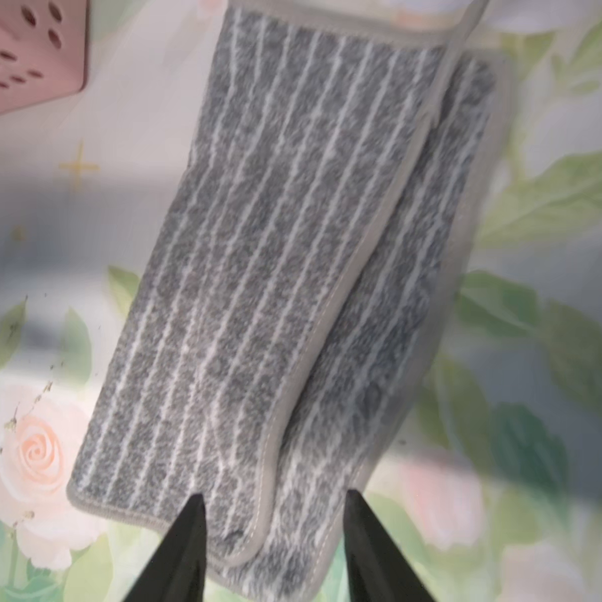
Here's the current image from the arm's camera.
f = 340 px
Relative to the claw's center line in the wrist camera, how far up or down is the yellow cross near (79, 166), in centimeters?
You need 6.7 cm up.
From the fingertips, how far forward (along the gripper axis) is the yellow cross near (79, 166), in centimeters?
Estimated 16.9 cm.
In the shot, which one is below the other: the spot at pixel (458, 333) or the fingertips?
In the shot, the fingertips are below the spot at pixel (458, 333).
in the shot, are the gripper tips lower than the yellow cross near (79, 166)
Yes.
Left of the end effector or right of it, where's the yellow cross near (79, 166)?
It's left for the yellow cross near (79, 166).
